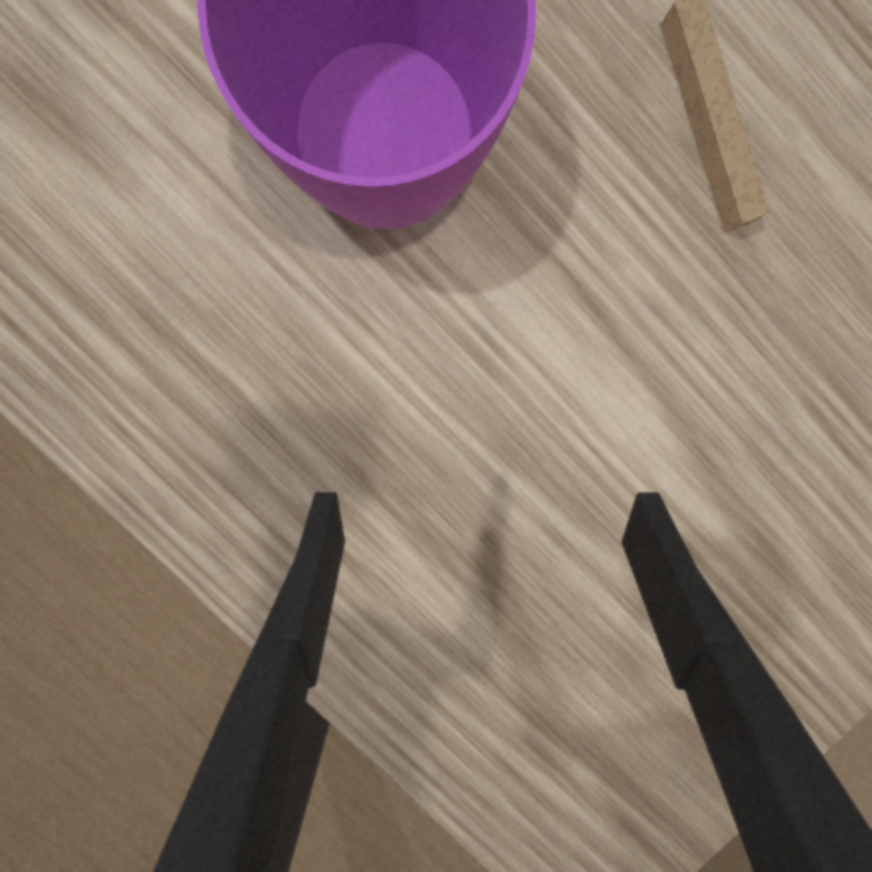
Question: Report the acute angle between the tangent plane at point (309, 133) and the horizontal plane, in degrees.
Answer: 0 deg.

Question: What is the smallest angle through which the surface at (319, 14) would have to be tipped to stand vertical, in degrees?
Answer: 12 deg.

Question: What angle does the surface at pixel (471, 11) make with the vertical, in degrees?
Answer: 9 deg.

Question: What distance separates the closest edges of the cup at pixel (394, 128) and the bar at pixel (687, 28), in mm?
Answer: 84 millimeters.

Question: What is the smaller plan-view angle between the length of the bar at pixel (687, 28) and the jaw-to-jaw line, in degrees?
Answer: 70 deg.

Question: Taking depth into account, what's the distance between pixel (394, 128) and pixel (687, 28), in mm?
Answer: 125 millimeters.

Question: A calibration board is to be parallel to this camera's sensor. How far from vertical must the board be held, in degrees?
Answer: 86 deg.

